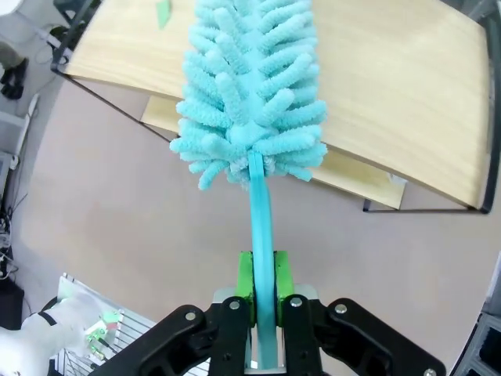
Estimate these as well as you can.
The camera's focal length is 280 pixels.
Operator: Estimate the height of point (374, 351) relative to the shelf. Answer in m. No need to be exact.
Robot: approximately 0.10 m
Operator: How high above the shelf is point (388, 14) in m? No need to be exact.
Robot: approximately 0.00 m
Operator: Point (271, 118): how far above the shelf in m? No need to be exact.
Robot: approximately 0.05 m
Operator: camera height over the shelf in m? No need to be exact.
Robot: approximately 0.20 m
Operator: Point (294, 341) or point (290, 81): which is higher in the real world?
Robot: point (294, 341)
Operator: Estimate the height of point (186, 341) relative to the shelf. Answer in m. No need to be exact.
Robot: approximately 0.09 m
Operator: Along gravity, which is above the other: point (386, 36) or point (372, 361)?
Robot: point (372, 361)
